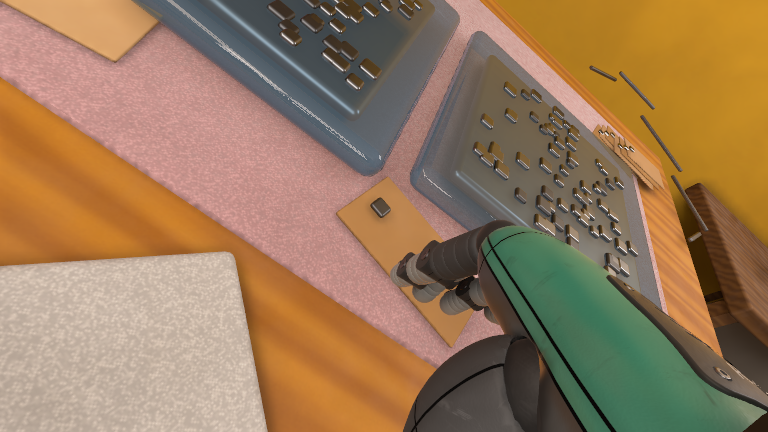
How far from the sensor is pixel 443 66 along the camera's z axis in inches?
25.21

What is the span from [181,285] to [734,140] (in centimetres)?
181.6

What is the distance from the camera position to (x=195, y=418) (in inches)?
8.75

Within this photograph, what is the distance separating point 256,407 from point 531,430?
7.94 inches

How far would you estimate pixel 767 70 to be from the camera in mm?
1253

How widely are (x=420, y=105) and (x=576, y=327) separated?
0.488 metres

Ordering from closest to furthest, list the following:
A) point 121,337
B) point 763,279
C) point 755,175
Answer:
point 121,337 → point 763,279 → point 755,175

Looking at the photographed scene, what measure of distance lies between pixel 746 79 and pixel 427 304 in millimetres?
1538

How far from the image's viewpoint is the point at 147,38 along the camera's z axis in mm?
344

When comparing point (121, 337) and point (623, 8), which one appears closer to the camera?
point (121, 337)

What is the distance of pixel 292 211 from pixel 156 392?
0.164m

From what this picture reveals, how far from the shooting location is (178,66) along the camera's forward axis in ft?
1.142

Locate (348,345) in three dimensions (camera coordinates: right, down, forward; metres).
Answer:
(-0.028, 0.100, 0.311)

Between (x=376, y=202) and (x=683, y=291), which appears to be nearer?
(x=376, y=202)

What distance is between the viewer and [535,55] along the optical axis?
0.945m

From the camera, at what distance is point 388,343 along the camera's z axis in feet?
1.091

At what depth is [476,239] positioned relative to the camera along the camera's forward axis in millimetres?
146

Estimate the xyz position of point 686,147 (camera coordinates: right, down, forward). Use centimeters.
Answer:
(111.3, -25.2, 147.8)

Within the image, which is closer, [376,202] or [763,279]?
[376,202]

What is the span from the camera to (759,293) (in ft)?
4.074

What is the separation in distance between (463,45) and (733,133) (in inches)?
49.83

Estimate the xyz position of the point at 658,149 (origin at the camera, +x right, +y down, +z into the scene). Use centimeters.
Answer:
(103.5, -25.1, 151.4)

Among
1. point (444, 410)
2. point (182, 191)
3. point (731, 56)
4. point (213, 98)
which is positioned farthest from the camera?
point (731, 56)
